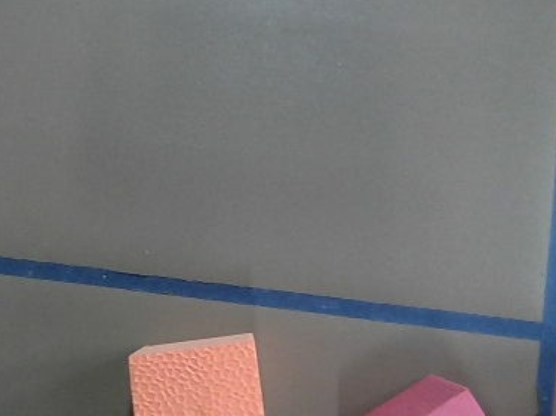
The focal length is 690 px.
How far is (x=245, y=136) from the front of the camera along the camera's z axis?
389 millimetres

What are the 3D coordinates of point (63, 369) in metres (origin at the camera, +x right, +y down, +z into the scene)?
(-0.118, 0.089, 0.366)

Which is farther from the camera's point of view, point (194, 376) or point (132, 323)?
point (132, 323)

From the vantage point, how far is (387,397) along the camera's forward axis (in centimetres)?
37.6

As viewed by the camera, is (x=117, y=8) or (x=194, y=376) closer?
(x=194, y=376)

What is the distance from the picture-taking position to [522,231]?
1.285 feet

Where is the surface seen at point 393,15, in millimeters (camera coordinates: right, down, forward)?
(65, -110, 402)

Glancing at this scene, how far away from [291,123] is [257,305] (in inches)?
4.11

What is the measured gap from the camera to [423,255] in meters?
0.387

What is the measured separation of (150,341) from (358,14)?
219mm

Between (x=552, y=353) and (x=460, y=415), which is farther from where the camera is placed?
(x=552, y=353)

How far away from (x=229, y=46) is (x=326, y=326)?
6.60 inches

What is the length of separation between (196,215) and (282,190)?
0.050 meters

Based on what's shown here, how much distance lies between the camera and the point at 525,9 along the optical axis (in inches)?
16.03

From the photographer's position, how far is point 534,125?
399mm

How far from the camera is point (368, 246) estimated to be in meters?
0.385

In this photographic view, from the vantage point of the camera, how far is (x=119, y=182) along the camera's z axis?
0.381 meters

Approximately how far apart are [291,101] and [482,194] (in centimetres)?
11.8

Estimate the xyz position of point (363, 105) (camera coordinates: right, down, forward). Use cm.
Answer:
(4.8, -5.8, 39.5)

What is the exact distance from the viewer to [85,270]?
37.4 cm

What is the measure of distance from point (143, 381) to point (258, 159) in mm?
142
